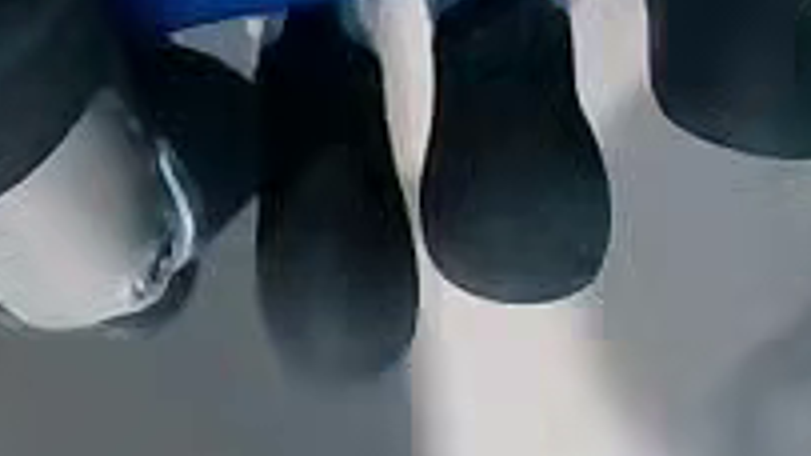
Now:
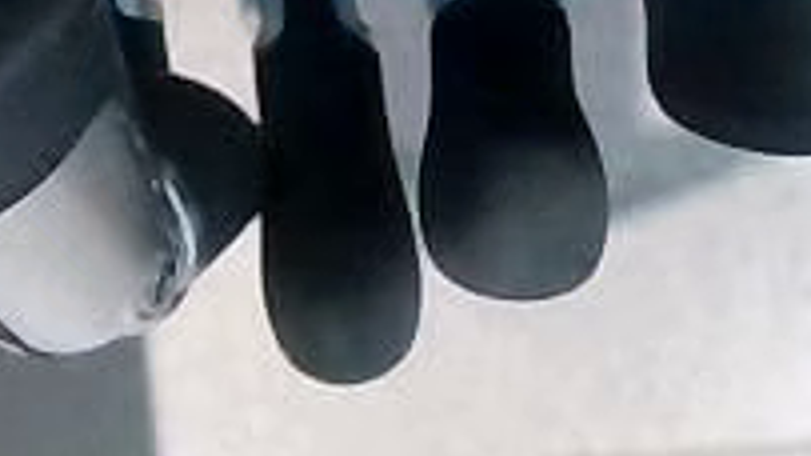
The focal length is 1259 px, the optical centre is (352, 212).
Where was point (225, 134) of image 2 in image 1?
on the gripper
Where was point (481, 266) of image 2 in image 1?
on the gripper
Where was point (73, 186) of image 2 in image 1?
on the gripper
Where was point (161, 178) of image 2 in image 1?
on the gripper
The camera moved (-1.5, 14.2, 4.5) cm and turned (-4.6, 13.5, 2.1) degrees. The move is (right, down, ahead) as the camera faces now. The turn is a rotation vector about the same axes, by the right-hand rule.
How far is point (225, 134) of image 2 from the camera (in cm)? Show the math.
Match in image 1: it moves with the camera, so can't triangulate
Depth ≈ 12.4 cm
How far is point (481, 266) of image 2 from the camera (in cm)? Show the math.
Match in image 1: it moves with the camera, so can't triangulate
Depth ≈ 11.0 cm
